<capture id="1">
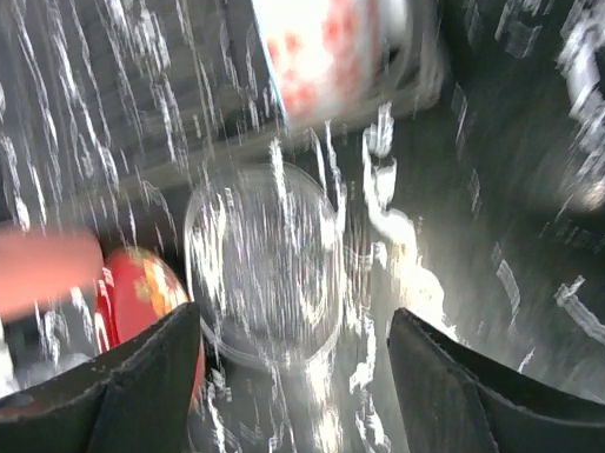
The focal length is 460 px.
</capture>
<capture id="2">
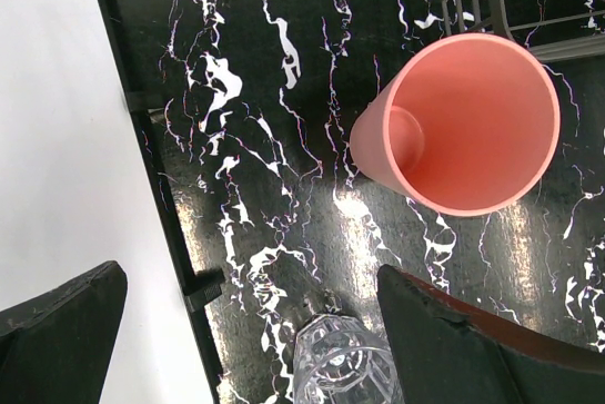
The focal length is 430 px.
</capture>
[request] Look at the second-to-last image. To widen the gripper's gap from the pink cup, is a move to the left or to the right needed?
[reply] Right
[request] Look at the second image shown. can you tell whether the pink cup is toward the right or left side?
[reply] Right
